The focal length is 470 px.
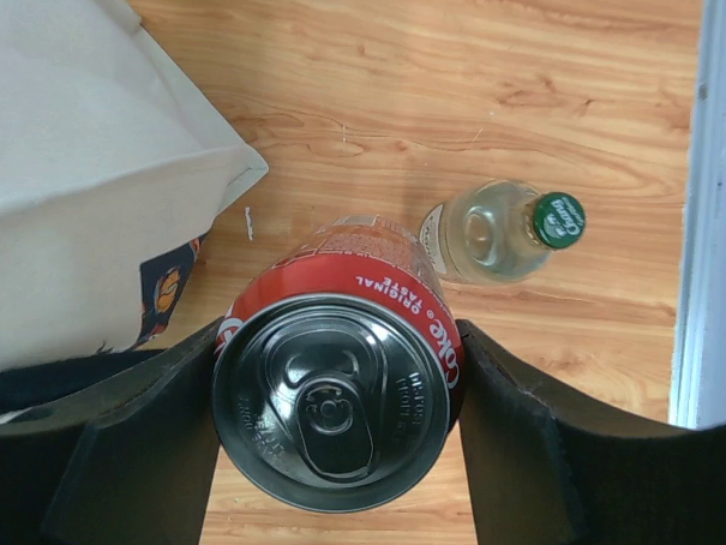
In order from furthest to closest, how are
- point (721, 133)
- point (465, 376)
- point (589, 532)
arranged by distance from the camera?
1. point (721, 133)
2. point (465, 376)
3. point (589, 532)

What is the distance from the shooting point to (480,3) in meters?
0.385

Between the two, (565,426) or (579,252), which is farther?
(579,252)

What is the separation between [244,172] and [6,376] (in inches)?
8.94

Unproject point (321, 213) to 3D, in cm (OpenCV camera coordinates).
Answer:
(-3.3, -4.7, 37.0)

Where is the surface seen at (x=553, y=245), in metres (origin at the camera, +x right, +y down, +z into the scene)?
(0.089, -0.013, 0.218)

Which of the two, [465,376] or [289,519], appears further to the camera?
[289,519]

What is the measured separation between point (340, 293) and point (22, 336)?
13.7cm

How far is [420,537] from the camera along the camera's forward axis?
380mm

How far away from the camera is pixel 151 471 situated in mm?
89

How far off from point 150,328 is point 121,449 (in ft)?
0.620

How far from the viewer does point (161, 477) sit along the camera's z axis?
0.093 metres

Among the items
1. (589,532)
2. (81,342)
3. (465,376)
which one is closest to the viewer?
(589,532)

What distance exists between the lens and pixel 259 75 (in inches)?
14.30

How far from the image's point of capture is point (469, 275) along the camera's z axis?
0.288 meters

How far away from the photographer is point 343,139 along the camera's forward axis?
37.2cm

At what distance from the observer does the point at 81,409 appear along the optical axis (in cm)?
7.7

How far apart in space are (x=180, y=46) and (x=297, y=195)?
0.144 metres

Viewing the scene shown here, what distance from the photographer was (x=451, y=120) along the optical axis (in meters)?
0.383

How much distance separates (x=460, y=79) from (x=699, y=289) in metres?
0.308

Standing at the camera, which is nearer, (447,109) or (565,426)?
(565,426)

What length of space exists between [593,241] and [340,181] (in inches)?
8.78

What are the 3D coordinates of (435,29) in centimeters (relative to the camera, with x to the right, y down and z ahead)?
(5.9, -20.0, 38.1)
